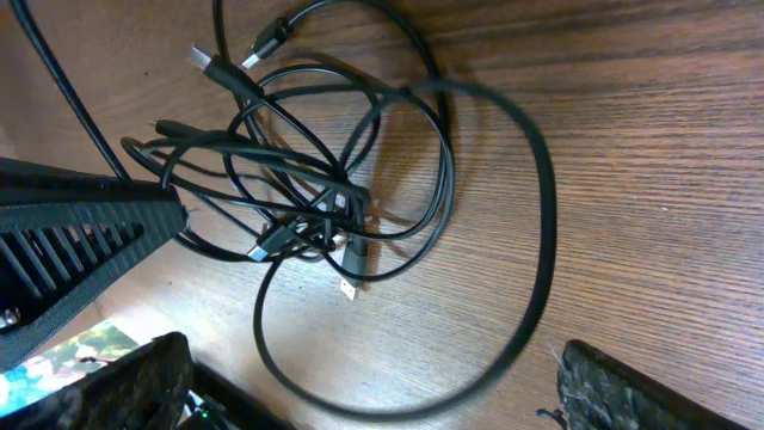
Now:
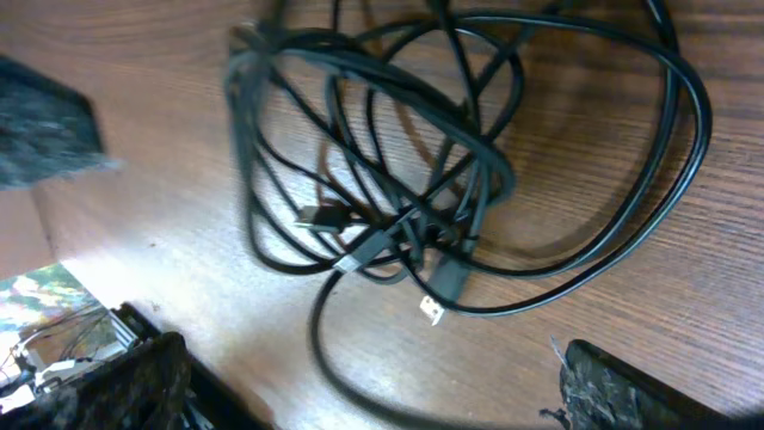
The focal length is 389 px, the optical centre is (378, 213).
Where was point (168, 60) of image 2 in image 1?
[148, 128]
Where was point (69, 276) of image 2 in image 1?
[123, 337]
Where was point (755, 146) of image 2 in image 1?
[494, 111]
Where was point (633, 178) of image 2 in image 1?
[442, 149]
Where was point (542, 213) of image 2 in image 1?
[402, 187]
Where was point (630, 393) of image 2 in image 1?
on the gripper
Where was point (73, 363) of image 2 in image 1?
hidden
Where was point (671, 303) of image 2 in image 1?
[494, 234]
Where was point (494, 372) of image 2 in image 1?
[415, 321]
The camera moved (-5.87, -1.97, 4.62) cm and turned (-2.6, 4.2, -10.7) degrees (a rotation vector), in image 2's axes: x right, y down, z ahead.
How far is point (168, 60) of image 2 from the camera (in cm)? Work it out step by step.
In image 1: (148, 128)
Lens distortion: small
Without the rotation = (148, 128) rotated by (2.6, -4.2, 10.7) degrees = (127, 58)
Disparity in x = 127 − 168 = -41 px
Pixels from centre = 127 − 378 = -251 px
Depth = (focal length × move right − pixels from centre × move ahead) / disparity = (389 × (-5.87) − (-251) × 4.62) / (-41) = (-2283.43 − (-1159.62)) / (-41) = -1123.81 / (-41) = 27.4 cm
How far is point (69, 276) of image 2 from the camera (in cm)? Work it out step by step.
In image 1: (123, 337)
Lens distortion: small
Without the rotation = (123, 337) rotated by (2.6, -4.2, 10.7) degrees = (65, 270)
Disparity in y = 270 − 276 = -6 px, too small to triangulate
Depth ≈ 218.2 cm
